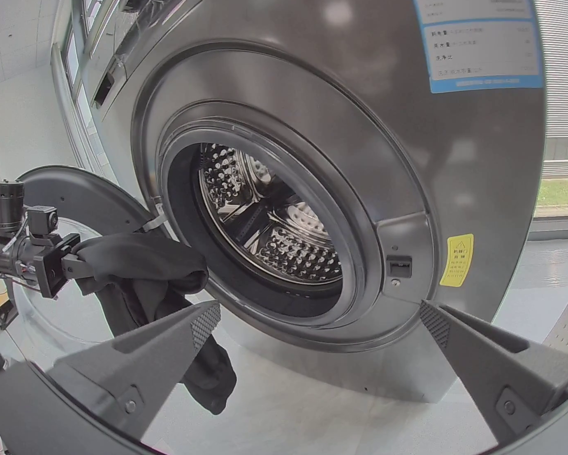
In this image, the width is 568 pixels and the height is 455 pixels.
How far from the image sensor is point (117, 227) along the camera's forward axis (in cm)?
32.4

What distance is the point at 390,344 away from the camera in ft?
0.791

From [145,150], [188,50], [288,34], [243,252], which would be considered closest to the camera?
[288,34]

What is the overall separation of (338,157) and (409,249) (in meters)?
0.092

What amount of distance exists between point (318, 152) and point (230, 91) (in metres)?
0.089

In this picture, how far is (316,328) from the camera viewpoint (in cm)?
31.4

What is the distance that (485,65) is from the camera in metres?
0.057

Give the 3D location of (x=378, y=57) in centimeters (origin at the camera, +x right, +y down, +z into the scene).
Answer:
(4.9, -9.0, 8.5)

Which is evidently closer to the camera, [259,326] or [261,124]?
[261,124]

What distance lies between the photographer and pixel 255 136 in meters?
0.158

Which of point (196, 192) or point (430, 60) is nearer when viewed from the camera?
point (430, 60)

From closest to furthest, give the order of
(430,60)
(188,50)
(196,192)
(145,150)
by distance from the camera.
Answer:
(430,60) < (188,50) < (145,150) < (196,192)

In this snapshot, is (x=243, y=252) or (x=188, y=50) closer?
(x=188, y=50)

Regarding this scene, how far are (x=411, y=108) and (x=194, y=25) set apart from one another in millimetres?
176

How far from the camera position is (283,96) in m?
0.131

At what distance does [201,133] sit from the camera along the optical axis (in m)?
0.188

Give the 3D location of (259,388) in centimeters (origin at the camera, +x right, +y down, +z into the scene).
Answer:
(-8.1, 45.9, 54.7)

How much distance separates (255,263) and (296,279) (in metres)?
0.090

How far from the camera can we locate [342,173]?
14.6 centimetres

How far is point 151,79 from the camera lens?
0.183 metres

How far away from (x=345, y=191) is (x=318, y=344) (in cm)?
29.9

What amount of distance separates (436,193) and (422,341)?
19.5cm

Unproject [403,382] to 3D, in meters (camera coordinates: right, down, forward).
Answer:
(0.196, 0.282, 0.304)
